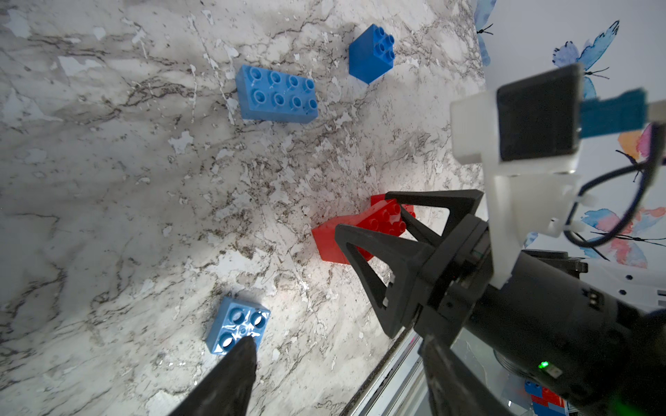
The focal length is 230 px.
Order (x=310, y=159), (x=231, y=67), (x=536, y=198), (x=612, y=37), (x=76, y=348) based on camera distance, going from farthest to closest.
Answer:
(x=612, y=37) > (x=310, y=159) > (x=231, y=67) > (x=76, y=348) > (x=536, y=198)

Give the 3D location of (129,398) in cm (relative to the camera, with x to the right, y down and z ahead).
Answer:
(-12.7, 10.8, 14.3)

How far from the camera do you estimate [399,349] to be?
11.93 inches

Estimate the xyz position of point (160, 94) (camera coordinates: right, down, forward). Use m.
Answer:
(-0.119, -0.075, 0.158)

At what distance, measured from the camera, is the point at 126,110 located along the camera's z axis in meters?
0.147

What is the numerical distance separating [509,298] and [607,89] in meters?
0.674

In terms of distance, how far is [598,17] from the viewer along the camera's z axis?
1.521ft

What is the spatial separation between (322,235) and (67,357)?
170mm

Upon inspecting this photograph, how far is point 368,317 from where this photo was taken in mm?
272

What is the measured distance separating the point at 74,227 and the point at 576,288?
273 mm

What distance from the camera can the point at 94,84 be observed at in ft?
0.454

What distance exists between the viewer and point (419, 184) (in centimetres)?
35.2

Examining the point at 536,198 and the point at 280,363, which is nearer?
the point at 536,198

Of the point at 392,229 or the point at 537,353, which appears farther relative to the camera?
the point at 392,229

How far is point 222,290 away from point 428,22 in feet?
1.562

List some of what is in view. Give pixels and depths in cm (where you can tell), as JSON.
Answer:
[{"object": "red brick", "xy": [330, 241]}, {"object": "pale blue square brick", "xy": [234, 320], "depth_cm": 16.5}]

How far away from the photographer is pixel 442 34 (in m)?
0.414

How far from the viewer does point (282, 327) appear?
20.7cm
